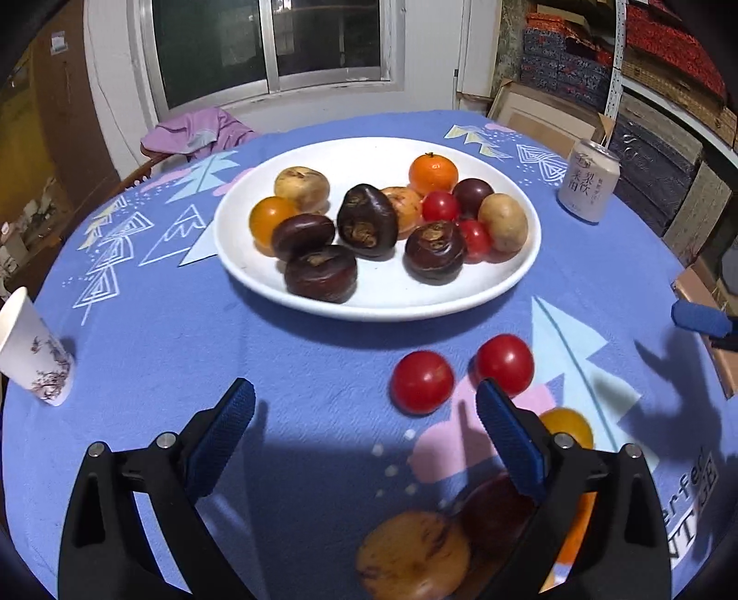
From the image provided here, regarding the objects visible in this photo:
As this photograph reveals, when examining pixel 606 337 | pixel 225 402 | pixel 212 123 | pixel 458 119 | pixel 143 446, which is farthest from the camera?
pixel 212 123

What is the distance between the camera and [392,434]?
0.13 meters

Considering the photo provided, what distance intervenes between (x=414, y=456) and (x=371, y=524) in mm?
40

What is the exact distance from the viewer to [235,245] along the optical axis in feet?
0.59

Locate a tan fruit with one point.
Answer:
(412, 554)

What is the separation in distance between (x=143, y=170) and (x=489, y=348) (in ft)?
3.72

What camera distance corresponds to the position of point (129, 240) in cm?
24.8

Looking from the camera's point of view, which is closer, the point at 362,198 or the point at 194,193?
the point at 362,198

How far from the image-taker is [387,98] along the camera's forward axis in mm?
1077

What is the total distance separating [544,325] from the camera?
16.5 centimetres

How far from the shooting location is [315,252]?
0.16 meters

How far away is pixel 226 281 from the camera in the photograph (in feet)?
0.64

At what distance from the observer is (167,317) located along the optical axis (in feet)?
0.58

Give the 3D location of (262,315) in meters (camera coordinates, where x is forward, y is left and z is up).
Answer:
(0.175, 0.066, -0.007)

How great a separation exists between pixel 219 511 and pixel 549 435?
0.480 feet

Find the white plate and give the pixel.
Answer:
[378, 304]

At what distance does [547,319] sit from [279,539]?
207 millimetres

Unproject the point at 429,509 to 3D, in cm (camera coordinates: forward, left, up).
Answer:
(10.3, -3.0, -9.4)

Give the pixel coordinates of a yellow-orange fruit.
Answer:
(569, 424)

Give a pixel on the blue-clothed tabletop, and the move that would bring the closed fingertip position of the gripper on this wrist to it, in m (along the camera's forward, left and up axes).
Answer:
(184, 369), offset (0.019, 0.113, -0.006)

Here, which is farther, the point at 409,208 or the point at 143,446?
the point at 409,208
